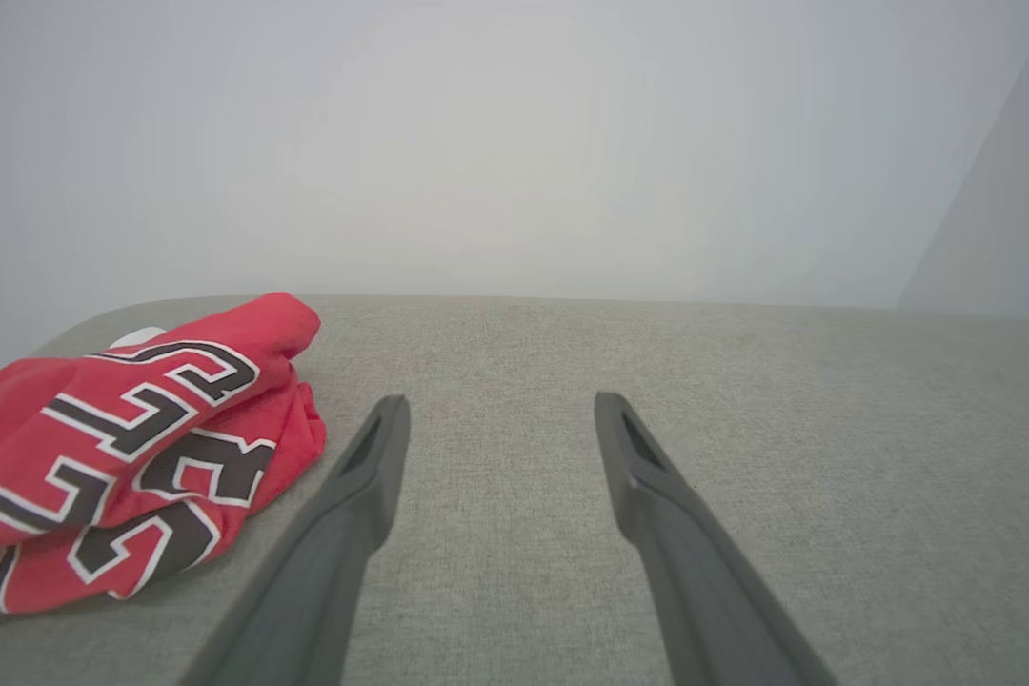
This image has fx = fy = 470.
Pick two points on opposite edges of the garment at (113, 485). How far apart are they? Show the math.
True size ≈ 8.4 cm
Opposite edges: (79, 358), (141, 589)
Apparent size = √((141 − 79)² + (589 − 358)²) = 239 px
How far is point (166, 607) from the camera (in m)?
0.175
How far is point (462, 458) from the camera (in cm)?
23.6
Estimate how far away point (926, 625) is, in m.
0.172
